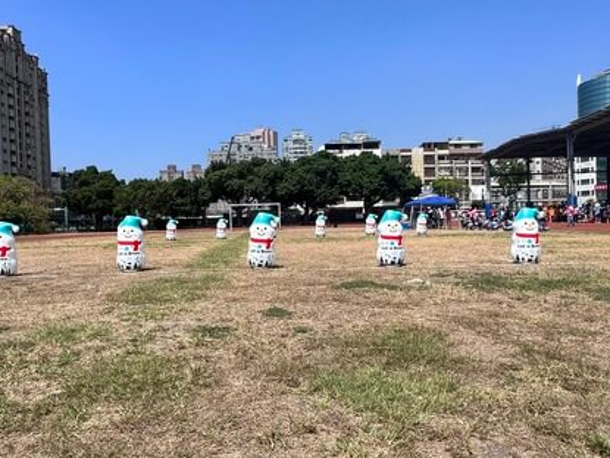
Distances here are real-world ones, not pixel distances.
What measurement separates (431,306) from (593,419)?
14.9 feet

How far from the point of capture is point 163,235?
142ft

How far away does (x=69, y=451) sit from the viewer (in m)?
3.75

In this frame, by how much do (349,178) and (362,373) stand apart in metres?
61.1

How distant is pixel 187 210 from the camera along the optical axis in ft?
212

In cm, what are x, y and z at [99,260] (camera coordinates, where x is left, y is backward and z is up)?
(603, -1888, -93)

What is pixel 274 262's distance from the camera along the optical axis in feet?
52.2

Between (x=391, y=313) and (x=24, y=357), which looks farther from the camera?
(x=391, y=313)

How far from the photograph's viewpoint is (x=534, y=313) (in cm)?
821

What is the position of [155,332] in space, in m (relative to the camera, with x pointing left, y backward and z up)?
(1.65, -7.11, -1.14)

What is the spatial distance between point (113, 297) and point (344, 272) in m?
5.30

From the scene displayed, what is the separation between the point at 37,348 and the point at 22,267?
11.5 m

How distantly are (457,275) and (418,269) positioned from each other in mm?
1577

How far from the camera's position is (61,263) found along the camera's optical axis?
18.1m

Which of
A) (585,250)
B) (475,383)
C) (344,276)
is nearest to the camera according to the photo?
(475,383)

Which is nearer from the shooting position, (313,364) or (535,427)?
(535,427)

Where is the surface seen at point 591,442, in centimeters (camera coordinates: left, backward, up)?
(-169, -389, -127)

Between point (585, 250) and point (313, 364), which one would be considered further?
point (585, 250)

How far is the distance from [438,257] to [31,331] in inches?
488

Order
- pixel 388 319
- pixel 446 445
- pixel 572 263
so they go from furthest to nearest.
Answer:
pixel 572 263
pixel 388 319
pixel 446 445

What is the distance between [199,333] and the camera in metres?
7.01

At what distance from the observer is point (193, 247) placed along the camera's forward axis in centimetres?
2580

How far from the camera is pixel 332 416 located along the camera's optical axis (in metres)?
4.33
